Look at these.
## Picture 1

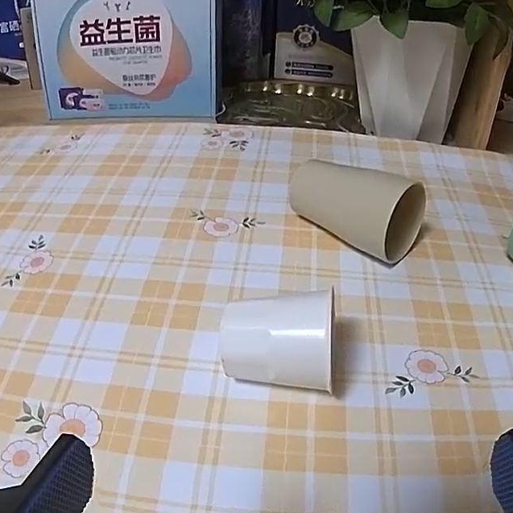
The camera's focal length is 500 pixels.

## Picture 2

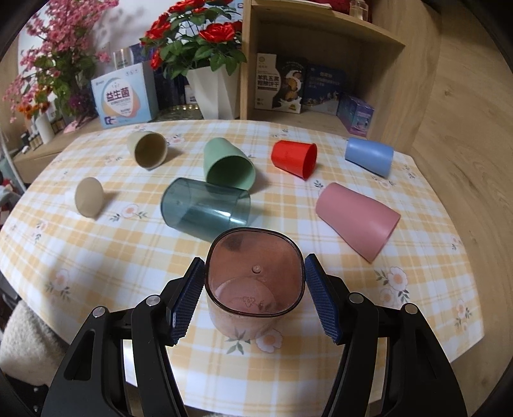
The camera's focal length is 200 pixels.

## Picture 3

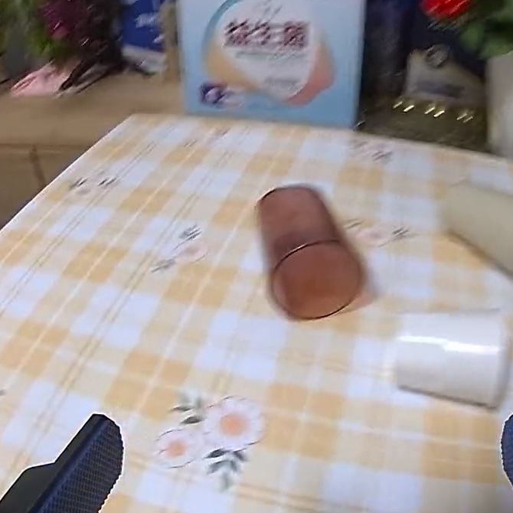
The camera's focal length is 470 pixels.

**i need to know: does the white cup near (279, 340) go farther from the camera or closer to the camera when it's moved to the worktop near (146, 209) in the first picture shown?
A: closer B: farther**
B

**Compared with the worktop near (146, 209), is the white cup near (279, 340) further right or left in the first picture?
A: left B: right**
B

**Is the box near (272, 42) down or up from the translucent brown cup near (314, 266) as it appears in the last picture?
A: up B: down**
A

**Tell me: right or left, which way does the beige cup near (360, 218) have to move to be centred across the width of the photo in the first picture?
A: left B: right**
A

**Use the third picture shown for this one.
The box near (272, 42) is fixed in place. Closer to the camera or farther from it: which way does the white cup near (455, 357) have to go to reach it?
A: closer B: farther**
B

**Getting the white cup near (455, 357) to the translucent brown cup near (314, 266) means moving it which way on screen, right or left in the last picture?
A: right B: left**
B

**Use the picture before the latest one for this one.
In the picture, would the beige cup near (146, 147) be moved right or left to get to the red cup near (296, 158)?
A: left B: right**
B

